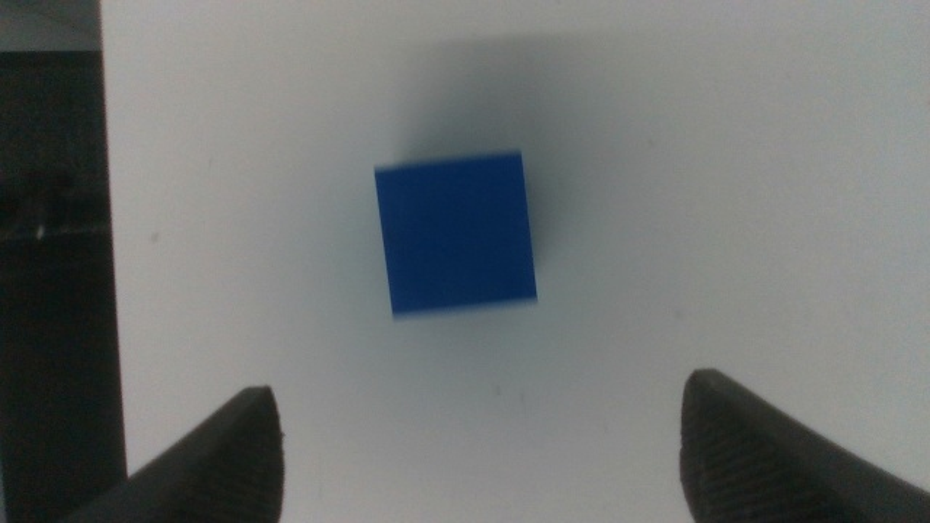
(1) Question for the scene: gripper goes 20 cm ahead in its facing direction — is the blue cube seen at (454, 201) still beyond it?
Solution: No
(2) To aim straight at the blue cube seen at (454, 201), how far up or down in the gripper's frame should the gripper travel (cm)? No need to be exact. Tell me briefly.
Solution: Jog 1 cm up.
